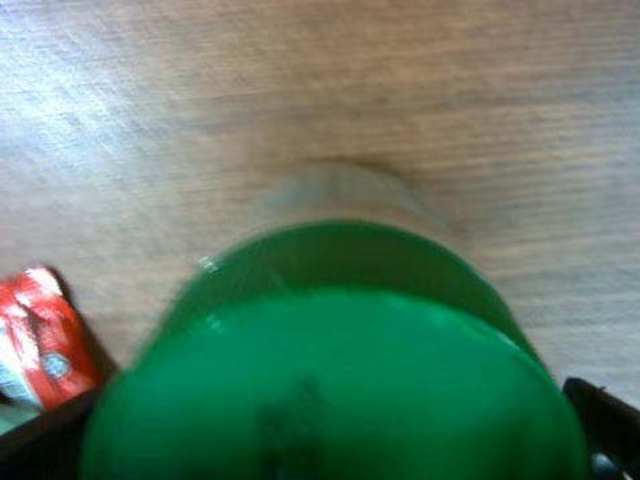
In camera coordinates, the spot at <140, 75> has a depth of 12.1 cm.
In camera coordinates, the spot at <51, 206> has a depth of 13.5 cm.
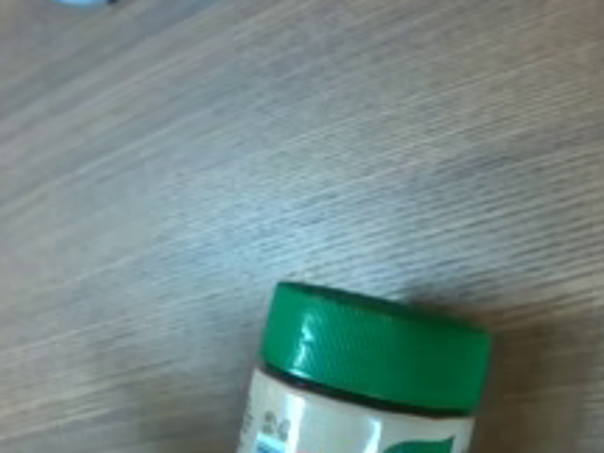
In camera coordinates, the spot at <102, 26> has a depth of 42.4 cm.
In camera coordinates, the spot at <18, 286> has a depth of 43.9 cm.
